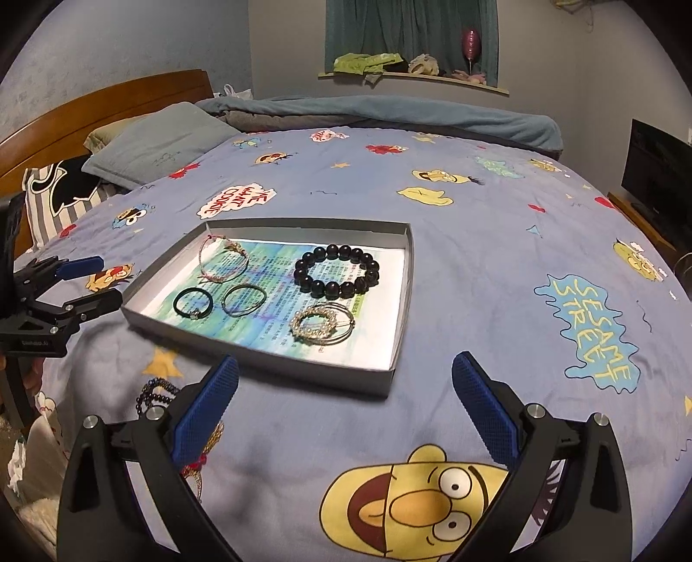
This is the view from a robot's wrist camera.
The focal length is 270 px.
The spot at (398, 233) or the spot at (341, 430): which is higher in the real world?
the spot at (398, 233)
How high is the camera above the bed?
17.5 cm
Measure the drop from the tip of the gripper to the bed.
6.3 cm
